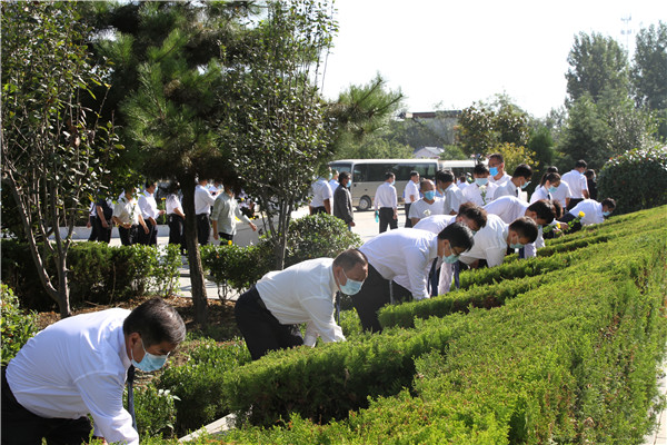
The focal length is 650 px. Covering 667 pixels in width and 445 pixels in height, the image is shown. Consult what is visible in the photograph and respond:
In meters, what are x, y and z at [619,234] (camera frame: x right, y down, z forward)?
(3.83, 0.16, 8.75)

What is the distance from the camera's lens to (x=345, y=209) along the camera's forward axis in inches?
563

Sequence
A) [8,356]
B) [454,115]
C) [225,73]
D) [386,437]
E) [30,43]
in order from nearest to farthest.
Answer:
1. [386,437]
2. [8,356]
3. [30,43]
4. [225,73]
5. [454,115]

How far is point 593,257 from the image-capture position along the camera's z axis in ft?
22.5

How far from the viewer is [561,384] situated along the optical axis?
127 inches

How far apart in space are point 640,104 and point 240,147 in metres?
81.1

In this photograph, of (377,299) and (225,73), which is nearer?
(377,299)

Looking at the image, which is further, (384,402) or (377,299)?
(377,299)

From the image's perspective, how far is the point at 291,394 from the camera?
4008 mm

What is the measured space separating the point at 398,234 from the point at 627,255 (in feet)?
7.55

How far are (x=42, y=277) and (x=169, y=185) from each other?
10.6 ft

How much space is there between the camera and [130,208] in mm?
12586

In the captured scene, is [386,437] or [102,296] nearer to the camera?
[386,437]

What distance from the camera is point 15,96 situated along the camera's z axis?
17.6ft

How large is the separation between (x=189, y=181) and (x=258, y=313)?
3657mm

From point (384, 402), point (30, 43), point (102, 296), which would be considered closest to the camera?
point (384, 402)

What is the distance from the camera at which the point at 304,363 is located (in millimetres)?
3975

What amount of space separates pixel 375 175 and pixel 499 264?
29.5 metres

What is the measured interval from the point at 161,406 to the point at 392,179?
12.7 m

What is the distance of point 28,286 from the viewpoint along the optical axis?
8844 millimetres

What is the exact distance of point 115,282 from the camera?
9.39 m

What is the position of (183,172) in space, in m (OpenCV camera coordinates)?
(-1.83, -0.61, 8.02)

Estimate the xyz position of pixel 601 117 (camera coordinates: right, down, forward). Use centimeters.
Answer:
(1517, -594, 3700)
